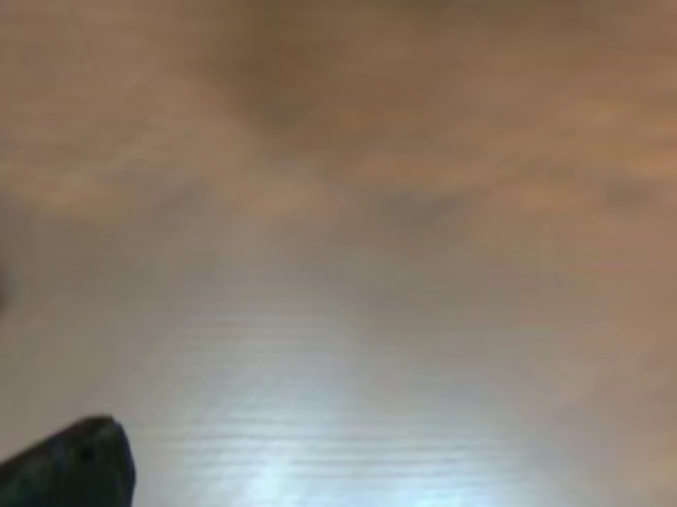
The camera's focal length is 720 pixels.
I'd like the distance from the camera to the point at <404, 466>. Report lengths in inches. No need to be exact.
10 in

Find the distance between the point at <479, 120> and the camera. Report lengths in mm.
250 mm

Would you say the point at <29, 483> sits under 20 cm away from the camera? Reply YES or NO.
YES

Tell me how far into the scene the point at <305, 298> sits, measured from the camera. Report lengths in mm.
258 mm

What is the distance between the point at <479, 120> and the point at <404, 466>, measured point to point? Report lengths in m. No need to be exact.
0.13 m

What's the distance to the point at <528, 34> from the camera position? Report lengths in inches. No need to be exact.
10 in

